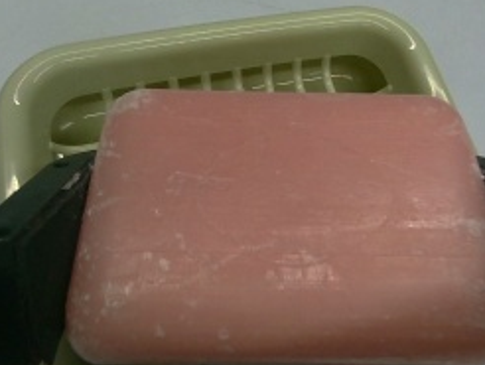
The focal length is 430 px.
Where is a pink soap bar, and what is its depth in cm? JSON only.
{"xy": [292, 243], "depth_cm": 7.0}
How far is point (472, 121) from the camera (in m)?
0.16
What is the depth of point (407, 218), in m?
0.07
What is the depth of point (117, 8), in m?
0.16
